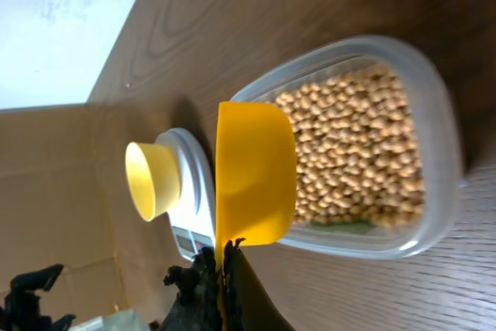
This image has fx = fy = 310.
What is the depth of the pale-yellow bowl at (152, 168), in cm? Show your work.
Actual size ≈ 10.1 cm
Edge pixels: (149, 144), (157, 215)
Apparent size = √((157 - 149)² + (215 - 144)²) = 71 px
Distance from the camera = focal length × actual size / apparent size = 310 × 10.1 / 71 = 44.1 cm
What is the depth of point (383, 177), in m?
0.173
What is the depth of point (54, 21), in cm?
58.8
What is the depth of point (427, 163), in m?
0.130
